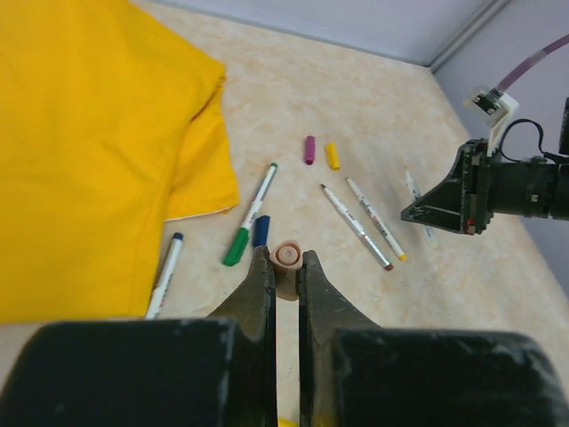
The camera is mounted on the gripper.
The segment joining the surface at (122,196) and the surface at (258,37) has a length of 36.6 centimeters.
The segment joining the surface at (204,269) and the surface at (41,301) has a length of 12.6 centimeters.
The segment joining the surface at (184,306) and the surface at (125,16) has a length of 26.8 centimeters.
